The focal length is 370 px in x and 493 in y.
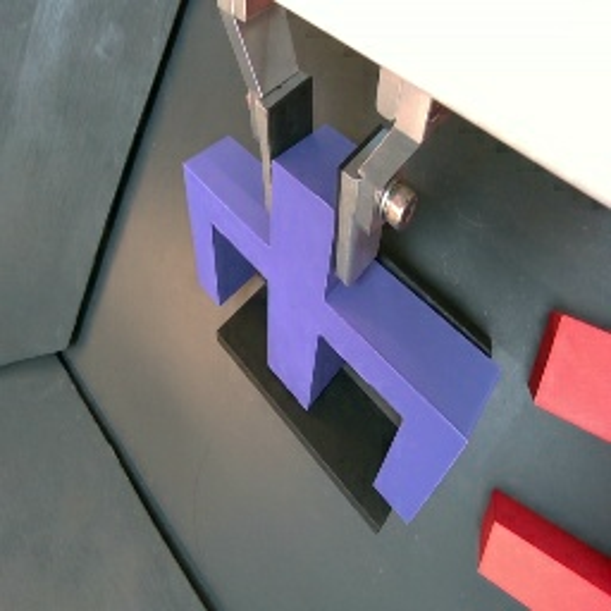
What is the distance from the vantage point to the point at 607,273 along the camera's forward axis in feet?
0.546

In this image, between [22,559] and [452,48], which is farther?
[22,559]

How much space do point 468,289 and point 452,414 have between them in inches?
3.25

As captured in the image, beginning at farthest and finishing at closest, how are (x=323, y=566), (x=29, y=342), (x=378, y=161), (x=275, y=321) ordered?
(x=29, y=342)
(x=323, y=566)
(x=275, y=321)
(x=378, y=161)

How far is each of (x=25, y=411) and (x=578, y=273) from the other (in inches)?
16.02

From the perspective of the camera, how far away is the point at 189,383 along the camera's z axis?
0.281 m

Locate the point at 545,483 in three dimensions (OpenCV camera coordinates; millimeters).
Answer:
(120, 65, 179)

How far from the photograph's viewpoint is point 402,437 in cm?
14.7

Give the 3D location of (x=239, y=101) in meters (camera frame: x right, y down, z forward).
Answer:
(-0.040, -0.104, 0.253)

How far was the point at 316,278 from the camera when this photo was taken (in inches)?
5.69

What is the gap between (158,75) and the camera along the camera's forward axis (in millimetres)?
288

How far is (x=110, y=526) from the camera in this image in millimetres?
289

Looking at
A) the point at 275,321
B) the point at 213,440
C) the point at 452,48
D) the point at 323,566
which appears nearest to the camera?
the point at 452,48

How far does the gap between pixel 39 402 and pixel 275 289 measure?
27.9 cm

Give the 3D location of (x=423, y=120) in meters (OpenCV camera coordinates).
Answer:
(0.032, -0.035, 0.094)

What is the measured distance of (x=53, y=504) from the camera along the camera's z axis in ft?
0.960

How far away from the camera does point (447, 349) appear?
0.459 ft

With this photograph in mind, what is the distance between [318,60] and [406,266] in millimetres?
109

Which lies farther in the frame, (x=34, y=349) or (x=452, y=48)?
(x=34, y=349)

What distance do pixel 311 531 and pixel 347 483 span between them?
0.220ft

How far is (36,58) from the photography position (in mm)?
260

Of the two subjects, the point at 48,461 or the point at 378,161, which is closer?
the point at 378,161

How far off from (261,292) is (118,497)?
0.184m
